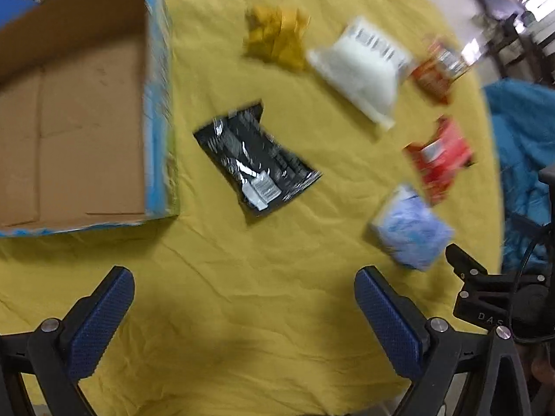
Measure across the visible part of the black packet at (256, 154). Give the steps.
Actual size ≈ 11.3 cm
Edges: (227, 114), (290, 200)
Apparent size = √((290 − 227)² + (200 − 114)²) = 107 px
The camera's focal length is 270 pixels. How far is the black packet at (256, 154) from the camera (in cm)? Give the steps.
Depth = focal length × actual size ÷ apparent size = 270 × 11.3 ÷ 107 = 28.5 cm
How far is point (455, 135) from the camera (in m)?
0.27
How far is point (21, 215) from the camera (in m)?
0.26
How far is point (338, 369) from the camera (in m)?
0.26
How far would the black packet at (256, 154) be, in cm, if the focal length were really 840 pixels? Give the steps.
Depth = focal length × actual size ÷ apparent size = 840 × 11.3 ÷ 107 = 88.7 cm
